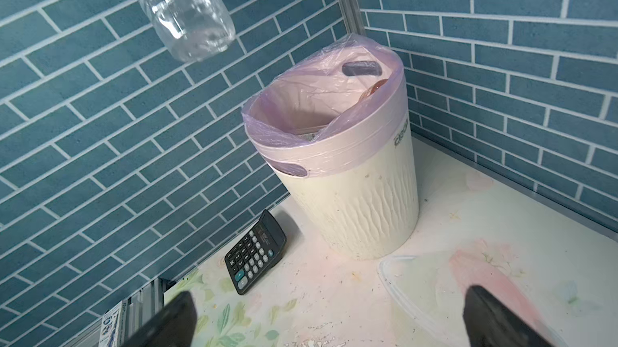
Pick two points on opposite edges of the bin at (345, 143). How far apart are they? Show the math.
Actual span ≈ 35.9 cm
Edge pixels: (297, 63), (416, 220)
Span in pixels = √((416 - 297)² + (220 - 63)²) = 197 px
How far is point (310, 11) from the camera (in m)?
0.639
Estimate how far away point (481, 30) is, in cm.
43.9
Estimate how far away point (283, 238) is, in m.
0.591
